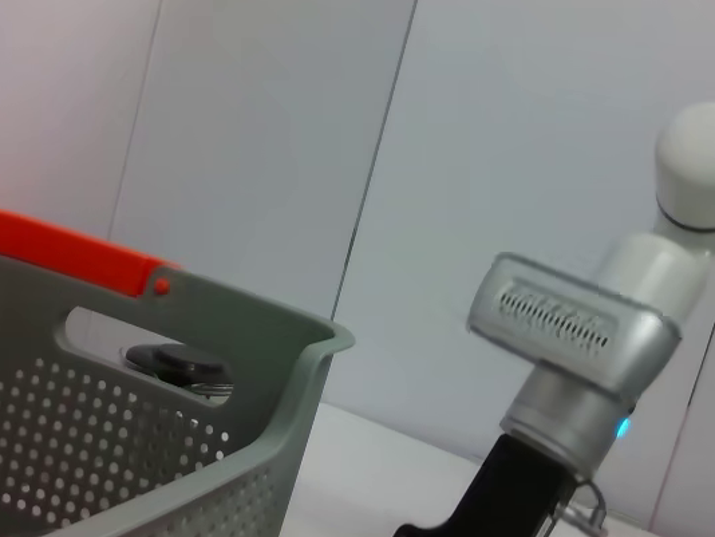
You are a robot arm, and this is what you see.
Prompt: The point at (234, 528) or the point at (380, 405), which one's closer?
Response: The nearer one is the point at (234, 528).

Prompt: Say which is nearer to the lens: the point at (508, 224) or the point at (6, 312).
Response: The point at (6, 312) is closest.

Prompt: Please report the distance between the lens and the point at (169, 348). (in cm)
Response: The depth is 54.6 centimeters.

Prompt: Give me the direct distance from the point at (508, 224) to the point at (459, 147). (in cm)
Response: Just about 9.6 centimeters.

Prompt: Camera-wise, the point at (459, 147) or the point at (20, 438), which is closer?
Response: Should be the point at (20, 438).

